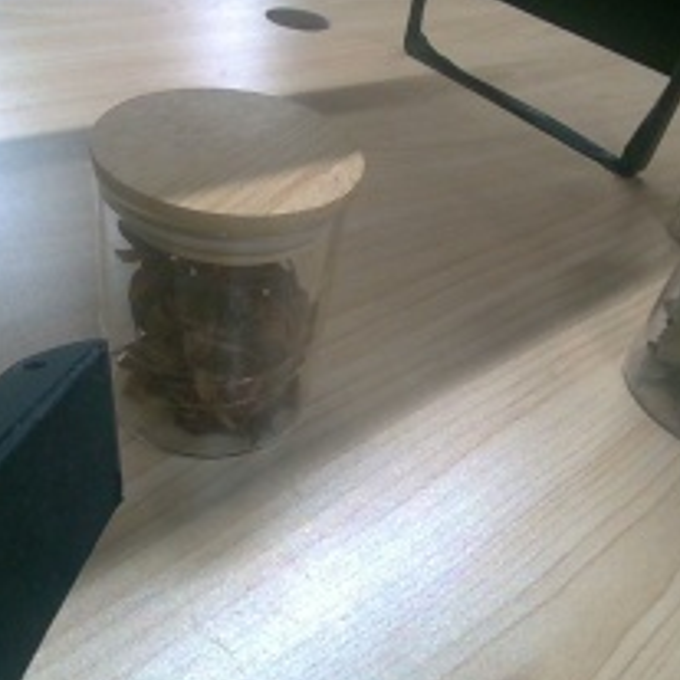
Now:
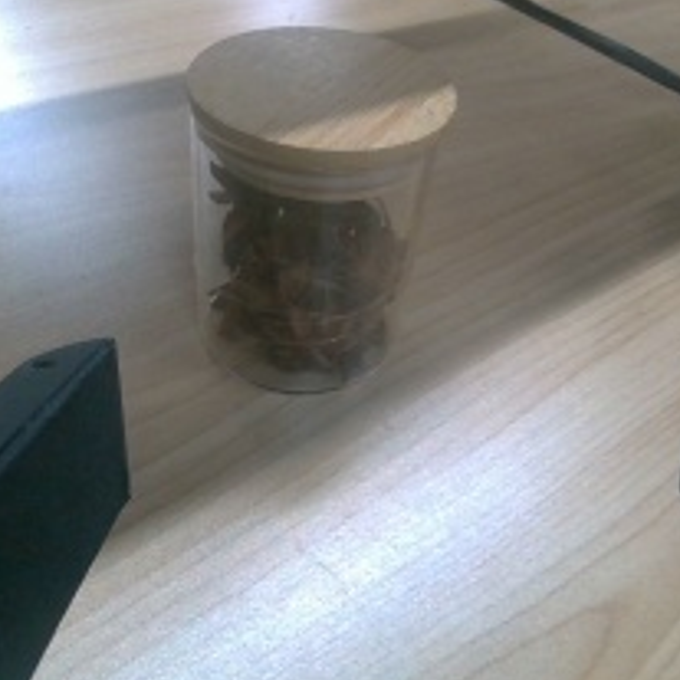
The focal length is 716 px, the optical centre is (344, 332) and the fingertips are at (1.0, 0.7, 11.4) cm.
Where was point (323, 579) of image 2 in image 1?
[218, 658]
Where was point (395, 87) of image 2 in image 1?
[303, 152]
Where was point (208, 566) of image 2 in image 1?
[95, 646]
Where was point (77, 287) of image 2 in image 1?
out of view
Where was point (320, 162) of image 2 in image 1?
[221, 226]
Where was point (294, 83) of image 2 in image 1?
[200, 146]
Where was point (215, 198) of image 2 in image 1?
[122, 256]
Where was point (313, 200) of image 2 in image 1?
[218, 263]
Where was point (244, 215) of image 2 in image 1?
[150, 275]
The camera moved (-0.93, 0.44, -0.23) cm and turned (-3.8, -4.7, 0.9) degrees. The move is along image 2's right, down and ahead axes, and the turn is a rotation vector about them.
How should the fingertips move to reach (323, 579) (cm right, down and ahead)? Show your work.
Match in image 1: (218, 658)
Lens distortion: small
Corrected for the turn = (218, 658) rotated by (3.8, 4.7, -0.9) degrees = (285, 601)
Shift in x = 285 − 323 = -38 px
Pixels from centre = 285 − 344 = -59 px
Depth = (focal length × move right − pixels from centre × move ahead) / shift = (716 × (-0.93) − (-59) × (-0.23)) / (-38) = (-665.88 − 13.57) / (-38) = -679.45 / (-38) = 17.9 cm
Right of the camera = (x − centre x) × depth / focal length = (323 − 344) × 17.9 / 716 = -0.5 cm
Down from the camera = (y − centre y) × depth / focal length = (579 − 332) × 17.9 / 716 = 6.2 cm
From the fingertips = (right, down, depth) − fingertips = (-0.5, 6.2, 17.9) − (1.0, 0.7, 11.4) = (-1.5, 5.5, 6.5) cm
Between the fingers? no
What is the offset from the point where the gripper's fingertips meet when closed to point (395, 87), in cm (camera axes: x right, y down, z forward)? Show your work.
Match in image 1: (303, 152)
Lens distortion: small
Corrected for the turn = (303, 152) rotated by (3.8, 4.7, -0.9) degrees = (358, 101)
Shift in x = 358 − 395 = -37 px
Pixels from centre = 358 − 344 = 14 px
Depth = (focal length × move right − pixels from centre × move ahead) / shift = (716 × (-0.93) − 14 × (-0.23)) / (-37) = (-665.88 − (-3.22)) / (-37) = -662.66 / (-37) = 17.9 cm
Right of the camera = (x − centre x) × depth / focal length = (395 − 344) × 17.9 / 716 = 1.3 cm
Down from the camera = (y − centre y) × depth / focal length = (87 − 332) × 17.9 / 716 = -6.1 cm
From the fingertips = (right, down, depth) − fingertips = (1.3, -6.1, 17.9) − (1.0, 0.7, 11.4) = (0.3, -6.8, 6.5) cm
Between the fingers? no
